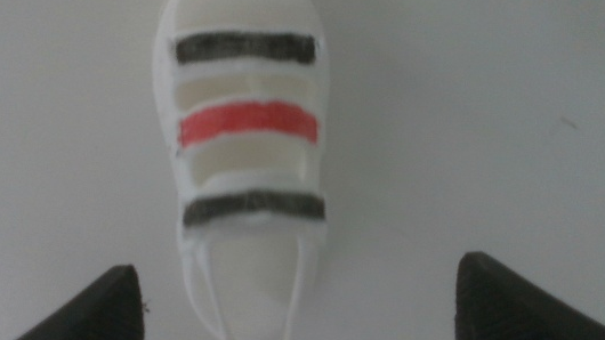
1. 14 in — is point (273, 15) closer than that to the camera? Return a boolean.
true
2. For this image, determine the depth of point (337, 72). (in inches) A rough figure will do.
The camera is 8 in from point (337, 72).
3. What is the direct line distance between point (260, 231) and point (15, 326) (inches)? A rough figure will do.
The distance is about 4 in.
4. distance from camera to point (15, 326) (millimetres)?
189 mm or so.
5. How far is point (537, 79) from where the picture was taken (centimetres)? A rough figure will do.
Close to 21 cm.
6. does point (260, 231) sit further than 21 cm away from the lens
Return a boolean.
false
